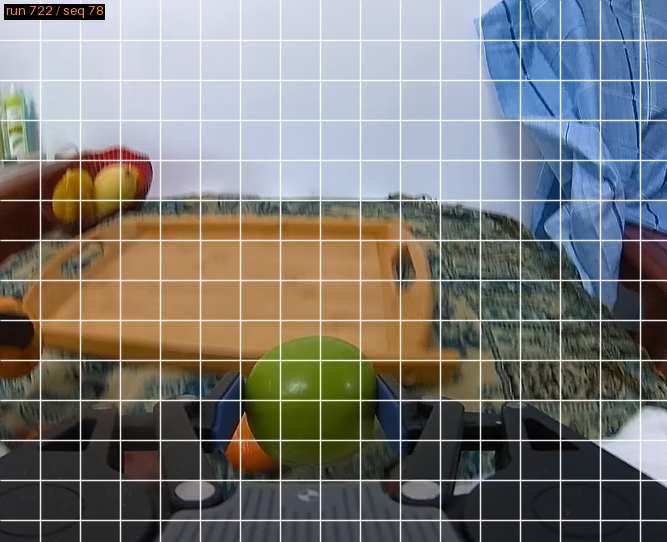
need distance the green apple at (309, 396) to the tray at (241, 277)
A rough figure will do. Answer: 26 cm.
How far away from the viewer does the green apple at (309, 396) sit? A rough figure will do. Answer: 12 cm.
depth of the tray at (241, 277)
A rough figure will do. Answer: 36 cm.
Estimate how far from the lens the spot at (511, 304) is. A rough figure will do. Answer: 34 cm.
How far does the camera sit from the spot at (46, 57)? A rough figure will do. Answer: 66 cm.
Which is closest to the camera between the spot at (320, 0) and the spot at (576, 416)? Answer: The spot at (576, 416).
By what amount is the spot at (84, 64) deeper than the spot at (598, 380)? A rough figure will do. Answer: 42 cm.
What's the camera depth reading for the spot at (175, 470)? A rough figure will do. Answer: 6 cm.
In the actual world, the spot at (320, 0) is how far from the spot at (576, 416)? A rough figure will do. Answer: 77 cm.
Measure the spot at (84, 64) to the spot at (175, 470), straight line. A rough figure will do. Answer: 97 cm.
